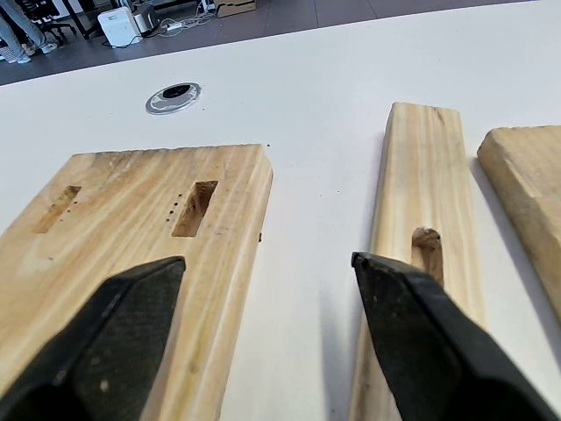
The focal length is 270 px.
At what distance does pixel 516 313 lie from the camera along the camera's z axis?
0.11 meters

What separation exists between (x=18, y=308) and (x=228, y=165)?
4.94 inches

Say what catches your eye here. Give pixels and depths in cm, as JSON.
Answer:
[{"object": "slotted leg", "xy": [425, 238], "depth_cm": 12.8}]

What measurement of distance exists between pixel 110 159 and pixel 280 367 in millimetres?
177

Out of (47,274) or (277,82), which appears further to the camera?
(277,82)

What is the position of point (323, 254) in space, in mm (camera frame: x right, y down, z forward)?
(27, 11, 147)

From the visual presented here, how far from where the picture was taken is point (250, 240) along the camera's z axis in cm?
13.0

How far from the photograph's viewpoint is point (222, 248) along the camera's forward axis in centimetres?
12.4

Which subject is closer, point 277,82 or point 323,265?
point 323,265

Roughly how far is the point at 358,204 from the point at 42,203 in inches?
7.90

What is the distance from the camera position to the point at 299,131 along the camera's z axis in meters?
0.22

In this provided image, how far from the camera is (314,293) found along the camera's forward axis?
0.438 feet

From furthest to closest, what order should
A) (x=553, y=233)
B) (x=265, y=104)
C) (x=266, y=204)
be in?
(x=265, y=104) → (x=266, y=204) → (x=553, y=233)

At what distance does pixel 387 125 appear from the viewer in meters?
0.19

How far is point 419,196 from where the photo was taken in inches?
5.47

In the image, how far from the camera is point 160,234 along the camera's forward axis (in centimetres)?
13.8

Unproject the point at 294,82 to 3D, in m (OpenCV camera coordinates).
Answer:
(0.020, -0.155, 0.272)

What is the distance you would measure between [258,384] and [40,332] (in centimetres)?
9.6
